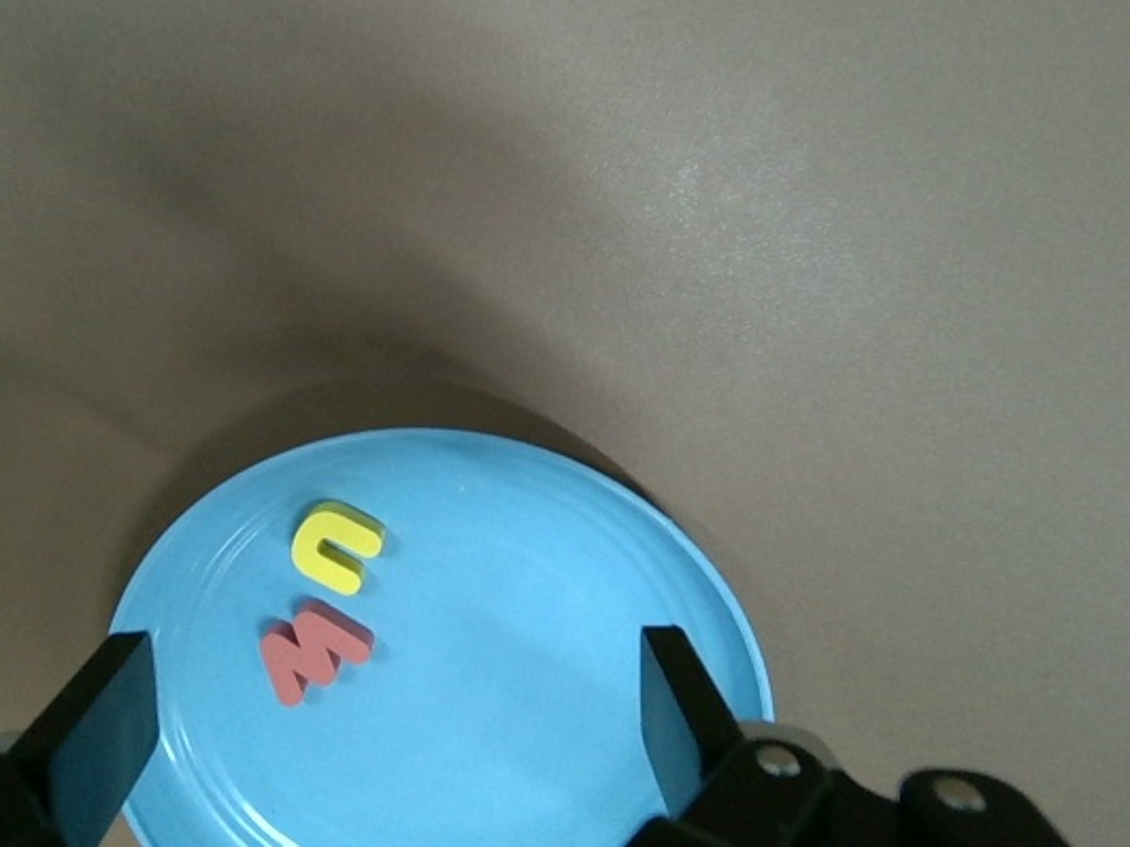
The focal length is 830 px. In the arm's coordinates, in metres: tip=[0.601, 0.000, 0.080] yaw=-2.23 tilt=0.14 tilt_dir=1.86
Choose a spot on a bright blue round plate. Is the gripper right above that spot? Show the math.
Bright blue round plate: at (484, 728)
Where the gripper would land: (434, 488)
Gap right in the image ≈ 0.014 m
Gap up in the image ≈ -0.082 m
Image right, in the arm's axes = (cos(yaw), sin(yaw)) = (cos(-2.23), sin(-2.23)) = (-0.612, -0.790)
Image up, in the arm's axes = (-sin(yaw), cos(yaw)) = (0.790, -0.612)
Move = gap right × image right + gap up × image up = 0.014 × (-0.612, -0.790) + (-0.082) × (0.790, -0.612) = (-0.073, 0.039) m
Target = tip + move = (0.601, 0.000) + (-0.073, 0.039) = (0.528, 0.039) m
Length of the move = √((-0.073)² + 0.039²) = 0.083 m
Lined up (within 0.02 m)? 0.083 ≥ 0.02, so no
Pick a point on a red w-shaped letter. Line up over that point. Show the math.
Red w-shaped letter: at (305, 650)
Where the gripper would land: (434, 488)
Gap right in the image ≈ -0.040 m
Gap up in the image ≈ -0.053 m
Image right, in the arm's axes = (cos(yaw), sin(yaw)) = (cos(-2.23), sin(-2.23)) = (-0.612, -0.790)
Image up, in the arm's axes = (-sin(yaw), cos(yaw)) = (0.790, -0.612)
Move = gap right × image right + gap up × image up = -0.040 × (-0.612, -0.790) + (-0.053) × (0.790, -0.612) = (-0.017, 0.064) m
Target = tip + move = (0.601, 0.000) + (-0.017, 0.064) = (0.584, 0.064) m
Length of the move = √((-0.017)² + 0.064²) = 0.066 m
Lined up to begin with (within 0.02 m)? 0.066 ≥ 0.02, so no
